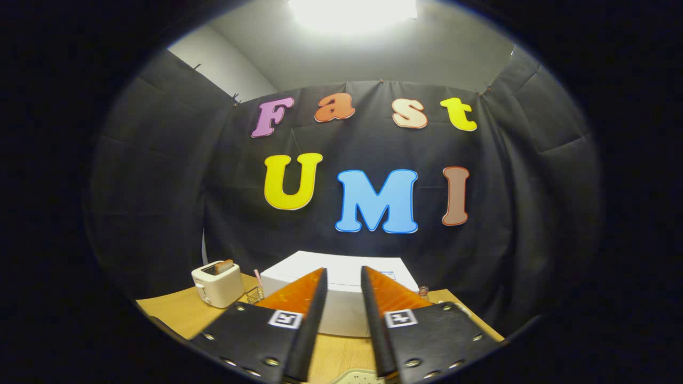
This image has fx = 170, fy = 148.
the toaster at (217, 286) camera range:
39.2cm
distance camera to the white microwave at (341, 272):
45.2cm
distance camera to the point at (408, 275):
41.9cm
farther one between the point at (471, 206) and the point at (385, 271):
the point at (471, 206)
